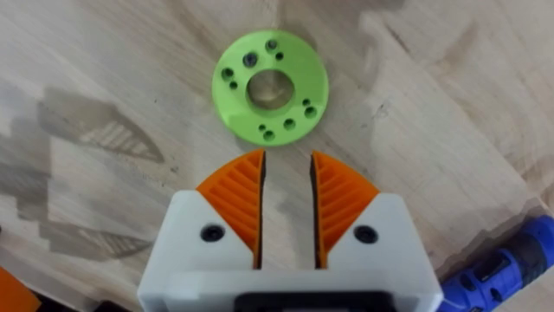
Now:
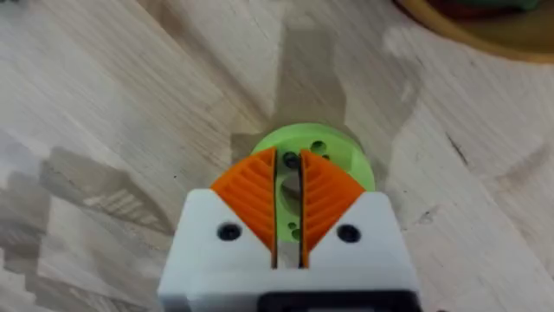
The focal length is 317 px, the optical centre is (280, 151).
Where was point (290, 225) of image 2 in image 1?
[260, 128]
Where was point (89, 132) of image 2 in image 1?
[74, 67]
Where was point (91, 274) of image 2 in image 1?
[96, 212]
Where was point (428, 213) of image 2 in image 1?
[382, 106]
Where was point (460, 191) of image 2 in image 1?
[407, 79]
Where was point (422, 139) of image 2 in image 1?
[364, 32]
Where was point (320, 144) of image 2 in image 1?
[275, 44]
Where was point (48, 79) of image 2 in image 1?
[32, 20]
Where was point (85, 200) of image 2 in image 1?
[80, 137]
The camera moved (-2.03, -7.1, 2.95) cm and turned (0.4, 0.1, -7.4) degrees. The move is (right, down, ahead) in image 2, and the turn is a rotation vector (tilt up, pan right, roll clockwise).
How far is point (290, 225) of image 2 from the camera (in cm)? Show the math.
Match in image 1: (260, 128)
Lens distortion: small
Corrected for the turn = (260, 128) rotated by (-0.4, -0.1, 7.4) degrees = (262, 128)
Parallax in y = 128 - 225 = -97 px
Pixels from centre = 128 - 151 = -23 px
Depth = (focal length · move down - pixels from centre · move ahead) / parallax = (317 · (-7.1) - (-23) · 2.95) / (-97) = (-2250.7 - (-67.85)) / (-97) = -2182.85 / (-97) = 22.5 cm
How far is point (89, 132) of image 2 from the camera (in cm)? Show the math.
Match in image 1: (74, 67)
Lens distortion: small
Corrected for the turn = (74, 67) rotated by (-0.4, -0.1, 7.4) degrees = (86, 43)
Parallax in y = 43 - 132 = -89 px
Pixels from centre = 43 - 151 = -108 px
Depth = (focal length · move down - pixels from centre · move ahead) / parallax = (317 · (-7.1) - (-108) · 2.95) / (-89) = (-2250.7 - (-318.6)) / (-89) = -1932.1 / (-89) = 21.7 cm
